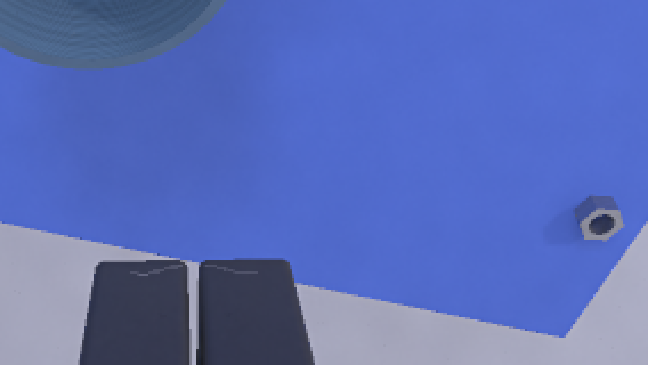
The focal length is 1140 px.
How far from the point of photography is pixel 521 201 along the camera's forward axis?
18.56 inches

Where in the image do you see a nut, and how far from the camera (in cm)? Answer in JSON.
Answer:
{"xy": [594, 211], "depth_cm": 46.8}

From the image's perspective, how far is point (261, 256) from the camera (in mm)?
473

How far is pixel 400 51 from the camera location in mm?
417

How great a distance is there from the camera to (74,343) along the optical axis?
1532mm

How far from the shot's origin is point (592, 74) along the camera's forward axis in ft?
1.426
